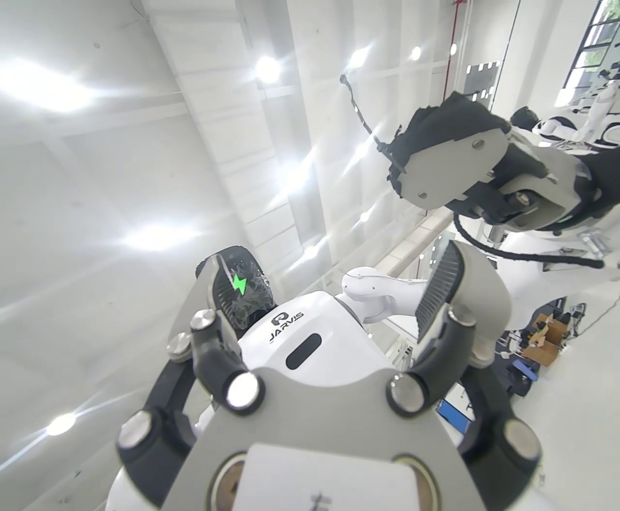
what depth is the point at (94, 116) at
Answer in feet. Roughly is fine. Digits only.
10

For this image, is the camera closer to the point at (540, 428) or not, when compared with the point at (509, 335)?
yes

How far from the camera would you say the point at (567, 396) is, in feet? Roughly is fine. Digits only.
8

